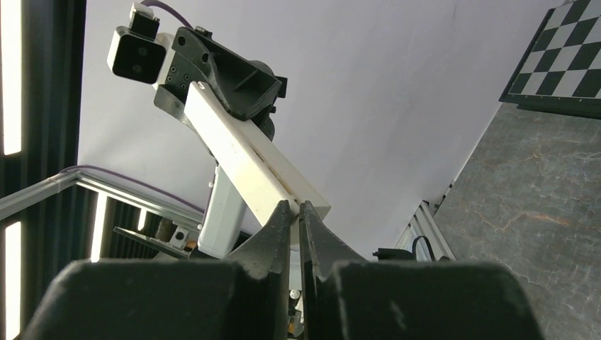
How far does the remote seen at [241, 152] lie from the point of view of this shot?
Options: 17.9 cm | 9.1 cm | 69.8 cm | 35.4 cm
17.9 cm
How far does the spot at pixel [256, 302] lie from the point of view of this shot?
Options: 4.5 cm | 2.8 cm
4.5 cm
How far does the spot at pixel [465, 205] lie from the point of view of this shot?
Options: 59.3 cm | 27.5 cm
59.3 cm
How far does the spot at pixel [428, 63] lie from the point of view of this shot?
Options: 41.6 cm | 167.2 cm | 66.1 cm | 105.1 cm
66.1 cm
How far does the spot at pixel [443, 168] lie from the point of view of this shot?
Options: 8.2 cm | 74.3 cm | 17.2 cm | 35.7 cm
74.3 cm
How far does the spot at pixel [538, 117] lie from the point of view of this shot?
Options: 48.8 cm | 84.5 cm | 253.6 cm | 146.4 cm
48.8 cm
